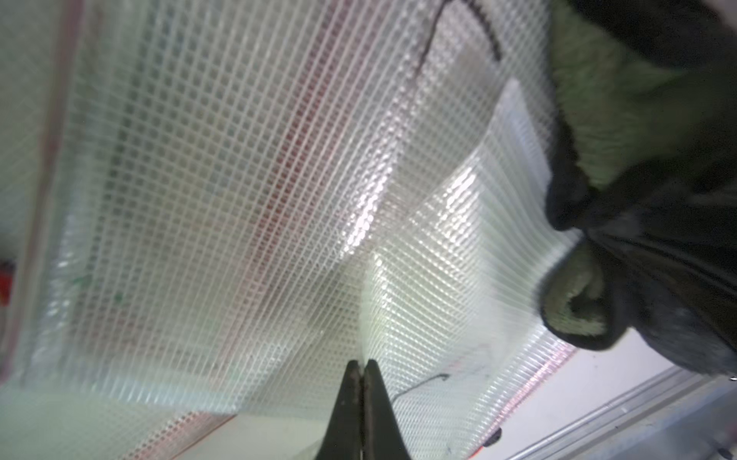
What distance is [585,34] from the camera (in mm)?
70

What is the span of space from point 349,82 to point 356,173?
0.02 m

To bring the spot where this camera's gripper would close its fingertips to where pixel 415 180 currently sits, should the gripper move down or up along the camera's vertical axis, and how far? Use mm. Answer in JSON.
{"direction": "up", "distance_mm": 64}

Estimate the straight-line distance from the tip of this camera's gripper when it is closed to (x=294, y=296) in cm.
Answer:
3.8

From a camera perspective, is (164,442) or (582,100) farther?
(164,442)

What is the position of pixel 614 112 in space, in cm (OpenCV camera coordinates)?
(7.5, -3.2, 7.7)

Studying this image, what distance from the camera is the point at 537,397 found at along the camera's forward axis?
0.20m

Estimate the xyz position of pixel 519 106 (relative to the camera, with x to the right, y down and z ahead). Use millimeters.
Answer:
(48, -35, 80)

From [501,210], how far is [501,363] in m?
0.11

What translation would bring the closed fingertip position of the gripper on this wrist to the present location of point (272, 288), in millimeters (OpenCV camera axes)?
(-35, -28, 3)

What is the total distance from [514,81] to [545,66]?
10mm

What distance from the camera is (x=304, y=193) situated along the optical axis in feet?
0.26

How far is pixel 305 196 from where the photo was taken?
0.265 ft

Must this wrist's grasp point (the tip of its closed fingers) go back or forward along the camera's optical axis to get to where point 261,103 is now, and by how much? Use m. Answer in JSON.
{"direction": "back", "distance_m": 0.029}

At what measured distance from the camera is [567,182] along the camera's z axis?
0.09 metres

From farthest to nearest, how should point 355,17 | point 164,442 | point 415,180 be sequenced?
point 164,442, point 415,180, point 355,17

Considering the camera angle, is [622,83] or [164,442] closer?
[622,83]

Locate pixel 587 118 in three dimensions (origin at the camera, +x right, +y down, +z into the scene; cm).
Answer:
(7.0, -3.2, 8.0)

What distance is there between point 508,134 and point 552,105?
0.02 metres

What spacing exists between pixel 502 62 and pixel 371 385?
0.317ft

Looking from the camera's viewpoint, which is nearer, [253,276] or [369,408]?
[369,408]

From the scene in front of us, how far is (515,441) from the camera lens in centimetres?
22.2

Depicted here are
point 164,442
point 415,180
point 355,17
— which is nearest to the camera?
point 355,17

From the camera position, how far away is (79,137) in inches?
2.42

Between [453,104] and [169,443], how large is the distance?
6.95 inches

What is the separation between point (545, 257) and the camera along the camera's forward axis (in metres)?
0.12

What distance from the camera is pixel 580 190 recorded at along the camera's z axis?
9.4 centimetres
